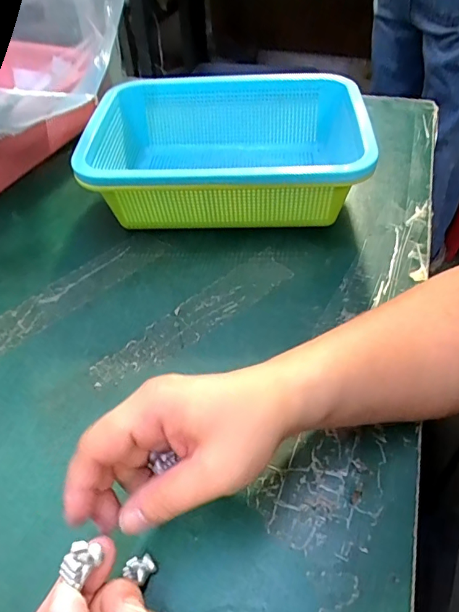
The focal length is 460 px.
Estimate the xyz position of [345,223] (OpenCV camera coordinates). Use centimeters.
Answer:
(11.7, -8.4, 45.9)

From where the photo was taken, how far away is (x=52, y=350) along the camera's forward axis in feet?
1.20

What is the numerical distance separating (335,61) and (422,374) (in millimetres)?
1917

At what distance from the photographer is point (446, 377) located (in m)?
0.27

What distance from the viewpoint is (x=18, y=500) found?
0.942 ft

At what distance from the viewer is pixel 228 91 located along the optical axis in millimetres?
492

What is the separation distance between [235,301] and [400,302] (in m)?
0.14

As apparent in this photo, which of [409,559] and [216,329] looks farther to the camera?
[216,329]

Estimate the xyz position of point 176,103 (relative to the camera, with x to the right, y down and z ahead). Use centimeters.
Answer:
(-5.9, -22.5, 50.6)

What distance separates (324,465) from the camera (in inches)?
11.43

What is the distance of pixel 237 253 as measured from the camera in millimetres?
434

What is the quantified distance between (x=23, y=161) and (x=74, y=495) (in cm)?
43.2

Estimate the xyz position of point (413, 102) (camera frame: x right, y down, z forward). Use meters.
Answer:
(0.250, -0.277, 0.620)

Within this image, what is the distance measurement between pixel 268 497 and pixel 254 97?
40.9cm

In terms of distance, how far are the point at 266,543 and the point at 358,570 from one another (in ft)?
0.17

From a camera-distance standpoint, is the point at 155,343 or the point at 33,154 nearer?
the point at 155,343

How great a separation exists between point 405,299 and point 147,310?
0.21 metres

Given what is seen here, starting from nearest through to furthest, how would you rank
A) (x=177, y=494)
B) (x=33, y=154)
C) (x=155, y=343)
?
(x=177, y=494), (x=155, y=343), (x=33, y=154)

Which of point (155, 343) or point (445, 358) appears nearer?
point (445, 358)

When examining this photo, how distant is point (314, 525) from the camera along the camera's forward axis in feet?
0.88

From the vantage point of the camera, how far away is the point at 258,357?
0.35 metres

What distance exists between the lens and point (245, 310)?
384 millimetres

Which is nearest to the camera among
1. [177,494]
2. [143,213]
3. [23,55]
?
[177,494]
